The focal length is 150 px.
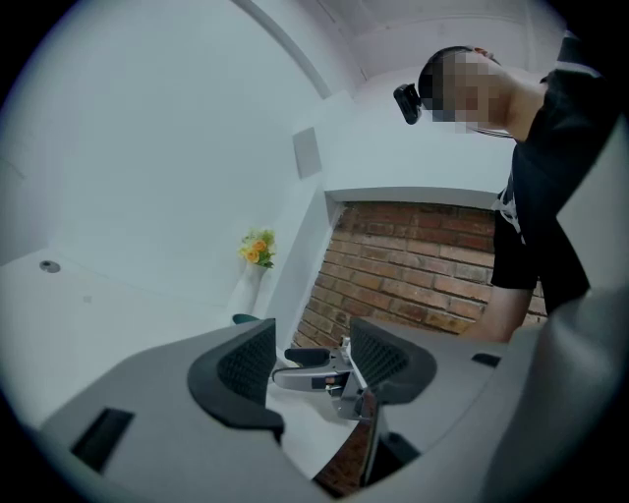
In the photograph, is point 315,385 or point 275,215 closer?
point 315,385

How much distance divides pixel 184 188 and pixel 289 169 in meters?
0.45

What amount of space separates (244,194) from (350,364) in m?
0.61

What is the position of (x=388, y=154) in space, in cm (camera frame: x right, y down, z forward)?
(29.9, -39.0, 50.4)

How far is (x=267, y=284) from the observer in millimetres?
554

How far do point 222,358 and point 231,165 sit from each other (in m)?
0.62

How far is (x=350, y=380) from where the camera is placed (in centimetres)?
16.1

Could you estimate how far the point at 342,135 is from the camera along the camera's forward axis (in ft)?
1.90

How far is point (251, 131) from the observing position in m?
0.48

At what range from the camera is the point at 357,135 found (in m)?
0.59

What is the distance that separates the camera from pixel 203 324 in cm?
40.3

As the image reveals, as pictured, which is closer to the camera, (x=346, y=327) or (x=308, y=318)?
(x=346, y=327)

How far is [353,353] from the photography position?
0.301 feet

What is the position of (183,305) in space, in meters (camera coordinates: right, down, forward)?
(-0.460, 0.191, 0.402)

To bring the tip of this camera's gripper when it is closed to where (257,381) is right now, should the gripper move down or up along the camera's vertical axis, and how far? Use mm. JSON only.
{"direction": "down", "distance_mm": 22}

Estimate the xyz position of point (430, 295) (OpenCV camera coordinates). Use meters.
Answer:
(0.380, 0.146, 0.403)

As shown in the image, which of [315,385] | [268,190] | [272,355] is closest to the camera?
[272,355]

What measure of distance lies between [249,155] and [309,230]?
0.40 m

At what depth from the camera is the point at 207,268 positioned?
1.552 feet

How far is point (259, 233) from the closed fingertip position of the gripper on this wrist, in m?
0.40

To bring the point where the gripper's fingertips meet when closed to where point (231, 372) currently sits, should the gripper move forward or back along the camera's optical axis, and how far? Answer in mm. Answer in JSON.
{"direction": "back", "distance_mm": 63}

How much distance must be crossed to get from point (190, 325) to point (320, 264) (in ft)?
1.88

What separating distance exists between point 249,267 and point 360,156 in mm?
630

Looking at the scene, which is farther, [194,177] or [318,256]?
[318,256]

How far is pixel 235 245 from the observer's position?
53.2 centimetres

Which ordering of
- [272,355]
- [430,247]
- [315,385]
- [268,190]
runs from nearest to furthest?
[272,355], [315,385], [430,247], [268,190]

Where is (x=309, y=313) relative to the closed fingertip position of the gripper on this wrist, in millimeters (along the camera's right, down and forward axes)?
(-33, 226, 516)
